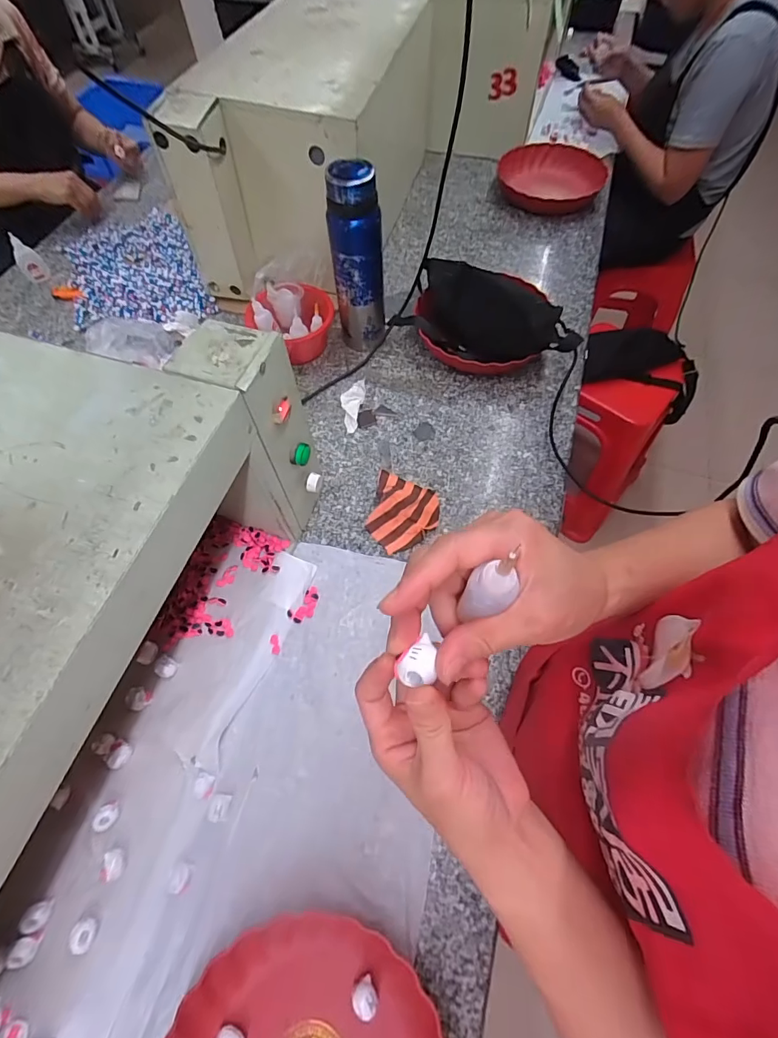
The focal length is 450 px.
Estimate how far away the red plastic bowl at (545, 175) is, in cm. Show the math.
Endpoints: (496, 178), (608, 178)
Actual span ≈ 25.7 cm
Span in the image = 608 - 496 = 112 px
Depth = focal length × actual span / span in the image = 450 × 25.7 / 112 = 103.3 cm
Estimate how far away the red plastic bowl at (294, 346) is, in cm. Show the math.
Endpoints: (243, 318), (334, 318)
Actual span ≈ 16.1 cm
Span in the image = 334 - 243 = 91 px
Depth = focal length × actual span / span in the image = 450 × 16.1 / 91 = 79.6 cm
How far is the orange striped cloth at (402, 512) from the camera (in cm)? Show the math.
Endpoints: (412, 481), (389, 555)
Actual span ≈ 11.3 cm
Span in the image = √((412 - 389)² + (555 - 481)²) = 77 px
Depth = focal length × actual span / span in the image = 450 × 11.3 / 77 = 66.0 cm
